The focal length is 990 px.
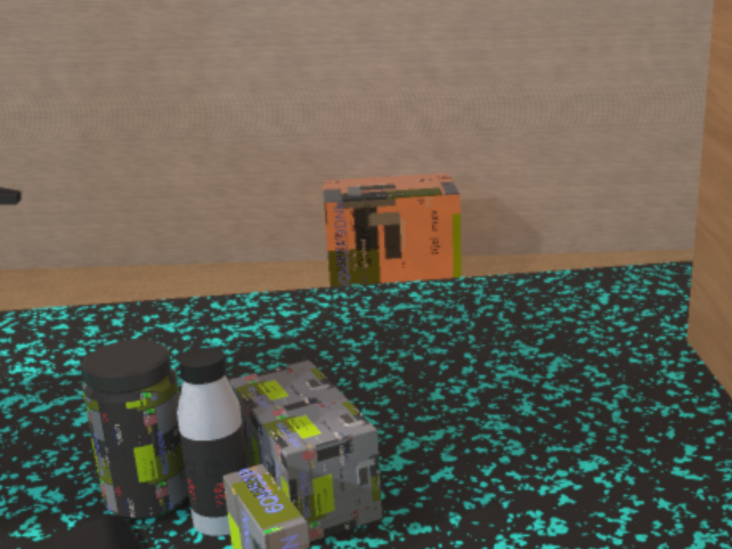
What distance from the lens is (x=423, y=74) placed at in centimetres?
275.0

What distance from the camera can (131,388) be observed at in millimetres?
679

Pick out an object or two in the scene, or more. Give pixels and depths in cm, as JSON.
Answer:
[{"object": "box", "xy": [311, 446], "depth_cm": 65.8}, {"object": "bottle", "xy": [209, 436], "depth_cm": 66.7}, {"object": "jar", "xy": [136, 428], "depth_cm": 68.7}]

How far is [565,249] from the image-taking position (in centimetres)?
290.9

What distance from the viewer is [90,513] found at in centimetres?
73.2

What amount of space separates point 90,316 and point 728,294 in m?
0.655

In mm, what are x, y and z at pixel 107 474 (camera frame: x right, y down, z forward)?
(-181, 141, 706)

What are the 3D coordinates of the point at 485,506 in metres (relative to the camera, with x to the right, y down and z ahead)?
(0.086, 0.168, 0.706)

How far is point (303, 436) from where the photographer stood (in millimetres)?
670

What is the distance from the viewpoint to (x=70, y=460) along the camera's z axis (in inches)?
31.63

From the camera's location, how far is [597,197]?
2846 mm

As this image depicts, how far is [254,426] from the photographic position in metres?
0.713
